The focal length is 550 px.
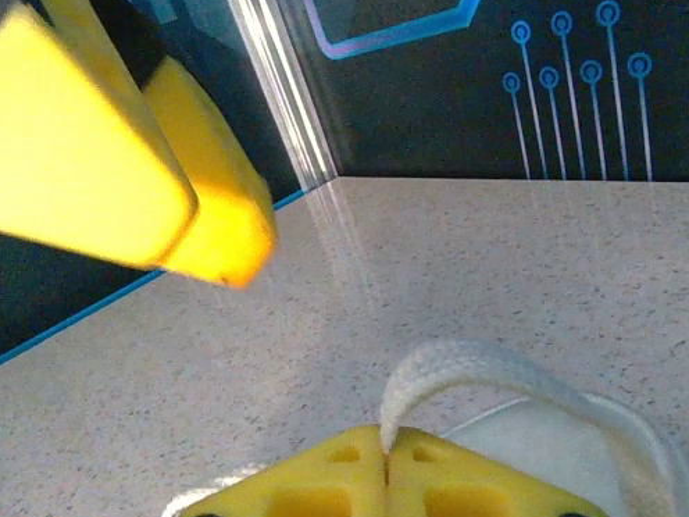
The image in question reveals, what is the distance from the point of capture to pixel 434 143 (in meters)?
0.558

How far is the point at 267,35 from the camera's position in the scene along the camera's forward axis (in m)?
0.658

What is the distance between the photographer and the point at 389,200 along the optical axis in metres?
0.554

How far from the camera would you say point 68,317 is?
0.592 meters

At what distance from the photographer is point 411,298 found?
36.3 centimetres

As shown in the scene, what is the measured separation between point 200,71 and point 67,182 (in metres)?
0.606

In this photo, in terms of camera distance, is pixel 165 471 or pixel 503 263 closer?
pixel 165 471

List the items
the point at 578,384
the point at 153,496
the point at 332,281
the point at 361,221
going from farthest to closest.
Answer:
the point at 361,221
the point at 332,281
the point at 153,496
the point at 578,384

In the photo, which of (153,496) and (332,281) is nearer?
(153,496)

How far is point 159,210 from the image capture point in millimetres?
91

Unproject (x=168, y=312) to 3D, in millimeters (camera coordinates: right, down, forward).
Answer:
(-153, 47, 487)

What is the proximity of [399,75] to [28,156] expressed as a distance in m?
0.508

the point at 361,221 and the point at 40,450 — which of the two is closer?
the point at 40,450

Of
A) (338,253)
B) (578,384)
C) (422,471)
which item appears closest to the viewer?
(422,471)

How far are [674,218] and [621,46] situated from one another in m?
0.130

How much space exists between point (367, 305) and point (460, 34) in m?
0.263

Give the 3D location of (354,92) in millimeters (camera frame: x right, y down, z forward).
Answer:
(12, -189, 617)

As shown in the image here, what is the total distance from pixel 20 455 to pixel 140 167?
345 mm

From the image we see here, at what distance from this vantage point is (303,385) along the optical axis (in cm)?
31.5

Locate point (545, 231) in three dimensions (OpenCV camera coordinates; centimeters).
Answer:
(14.4, -1.9, 38.1)

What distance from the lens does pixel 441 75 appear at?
0.508 m

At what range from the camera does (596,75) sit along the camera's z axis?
0.393 meters

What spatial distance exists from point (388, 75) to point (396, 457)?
1.748ft
